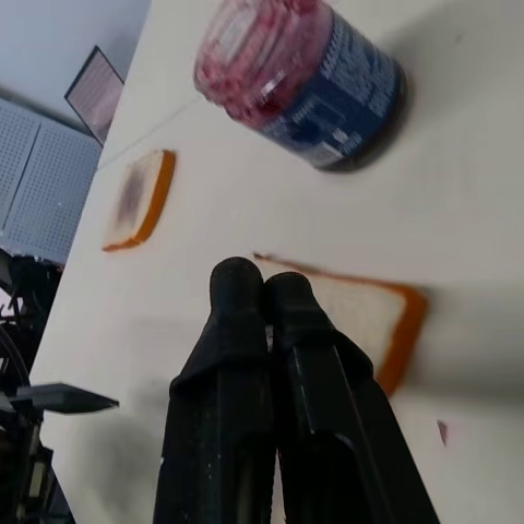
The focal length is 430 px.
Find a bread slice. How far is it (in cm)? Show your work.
Position in the image: (142, 195)
Edges: (126, 247), (156, 150)
Span in the image = sqrt((156 - 126)^2 + (247 - 150)^2) = 102 px
Actual span: about 10.7 cm
Distance = focal length * actual span / span in the image = 430 * 10.7 / 102 = 45.1 cm
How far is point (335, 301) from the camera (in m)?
0.18
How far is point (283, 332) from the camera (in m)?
0.07
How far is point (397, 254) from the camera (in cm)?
17.1
